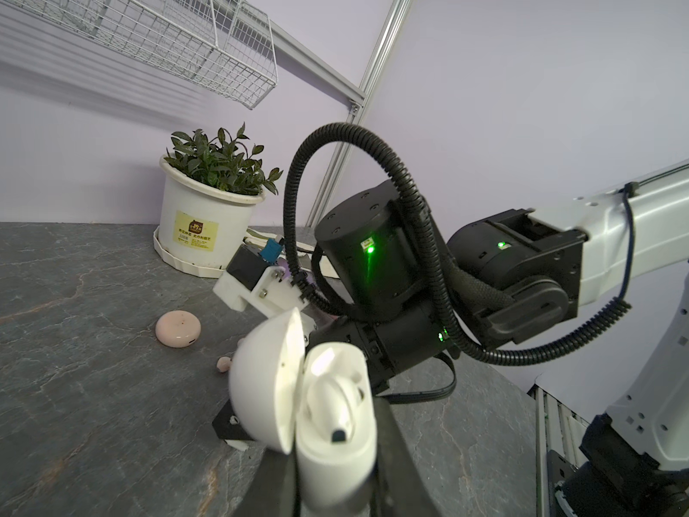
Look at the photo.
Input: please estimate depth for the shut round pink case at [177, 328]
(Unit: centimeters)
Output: Roughly 33.5 cm.
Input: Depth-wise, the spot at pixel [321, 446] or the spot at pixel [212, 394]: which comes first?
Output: The spot at pixel [321, 446], by the look of it.
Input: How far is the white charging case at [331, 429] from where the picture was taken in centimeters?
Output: 6.9 cm.
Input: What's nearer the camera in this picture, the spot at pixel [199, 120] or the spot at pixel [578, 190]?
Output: The spot at pixel [199, 120] is closer to the camera.
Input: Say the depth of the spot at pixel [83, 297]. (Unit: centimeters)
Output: Looks like 33.3 cm.
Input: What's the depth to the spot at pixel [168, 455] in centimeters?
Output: Its depth is about 24.5 cm.
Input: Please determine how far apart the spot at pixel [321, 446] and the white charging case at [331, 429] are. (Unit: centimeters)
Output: It comes to 0.4 cm.
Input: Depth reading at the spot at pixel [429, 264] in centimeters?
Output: Depth: 17.9 cm.
